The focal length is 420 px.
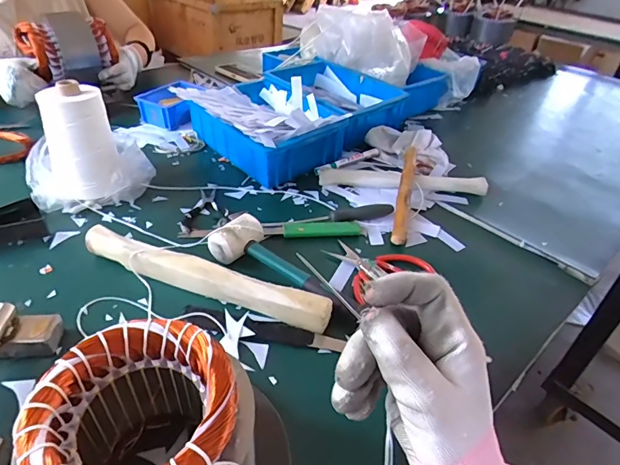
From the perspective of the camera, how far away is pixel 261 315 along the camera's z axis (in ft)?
1.648

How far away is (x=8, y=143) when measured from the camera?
2.557 ft

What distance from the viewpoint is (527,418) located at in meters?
1.185

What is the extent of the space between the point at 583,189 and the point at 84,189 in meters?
0.889

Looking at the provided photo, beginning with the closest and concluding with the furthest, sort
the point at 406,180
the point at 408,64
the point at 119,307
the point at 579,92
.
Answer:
the point at 119,307 < the point at 406,180 < the point at 408,64 < the point at 579,92

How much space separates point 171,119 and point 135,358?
649 mm

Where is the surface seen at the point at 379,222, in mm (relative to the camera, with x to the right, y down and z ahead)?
(109, -15, 660)

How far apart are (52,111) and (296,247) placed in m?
0.395

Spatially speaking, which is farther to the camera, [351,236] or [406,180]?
[406,180]

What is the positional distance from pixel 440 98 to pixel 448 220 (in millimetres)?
441

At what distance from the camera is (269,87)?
0.868 metres

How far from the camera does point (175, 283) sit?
0.523 metres

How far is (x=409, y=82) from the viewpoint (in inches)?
40.17

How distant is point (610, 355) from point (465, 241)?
1.053 m

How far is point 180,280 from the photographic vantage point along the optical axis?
518 millimetres

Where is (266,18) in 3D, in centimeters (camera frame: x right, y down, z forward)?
(-25.2, -123.4, 243.1)

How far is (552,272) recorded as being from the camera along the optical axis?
604 millimetres

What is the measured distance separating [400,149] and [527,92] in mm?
722

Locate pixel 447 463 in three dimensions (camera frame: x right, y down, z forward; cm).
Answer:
(7.2, 12.1, 22.0)

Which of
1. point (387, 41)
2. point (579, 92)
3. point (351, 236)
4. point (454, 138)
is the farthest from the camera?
point (579, 92)

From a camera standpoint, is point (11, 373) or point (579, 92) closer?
point (11, 373)

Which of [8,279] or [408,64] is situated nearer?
[8,279]

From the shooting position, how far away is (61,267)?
0.553m
